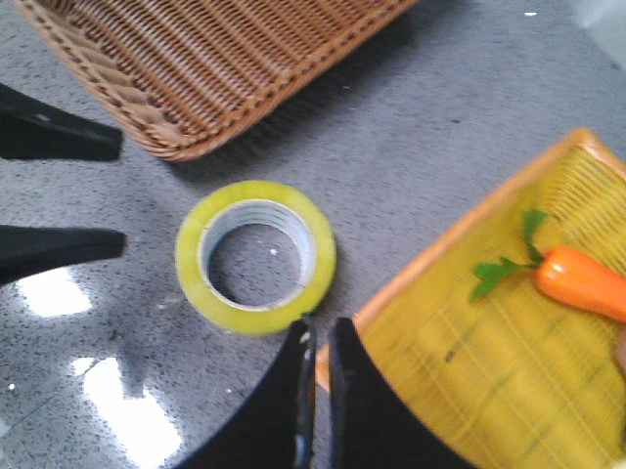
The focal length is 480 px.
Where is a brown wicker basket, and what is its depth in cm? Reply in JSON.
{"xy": [188, 73], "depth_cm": 40.7}
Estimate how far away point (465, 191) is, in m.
0.42
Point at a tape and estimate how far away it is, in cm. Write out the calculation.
Pixel: (248, 202)
Endpoints: (176, 257), (335, 257)
Size in pixels = 335 - 176 = 159 px
Real size ≈ 11.1 cm
Depth = focal length * real size / size in pixels = 480 * 11.1 / 159 = 33.5 cm
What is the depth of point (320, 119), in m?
0.43
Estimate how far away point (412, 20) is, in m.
0.48
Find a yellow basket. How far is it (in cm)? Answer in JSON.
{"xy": [512, 375], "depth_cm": 36.8}
